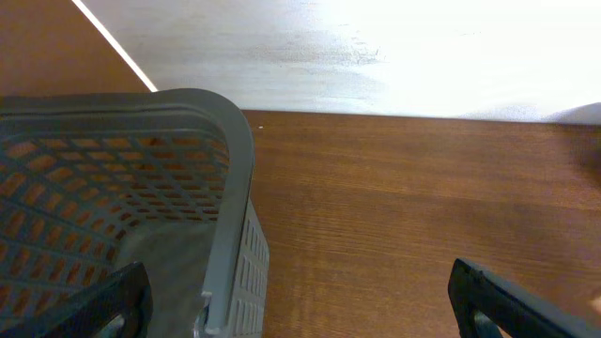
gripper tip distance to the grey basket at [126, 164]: 0.329m
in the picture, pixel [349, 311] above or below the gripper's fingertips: below
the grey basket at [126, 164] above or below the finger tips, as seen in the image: above
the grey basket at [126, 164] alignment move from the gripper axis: 0.204m to the left, then 0.077m down
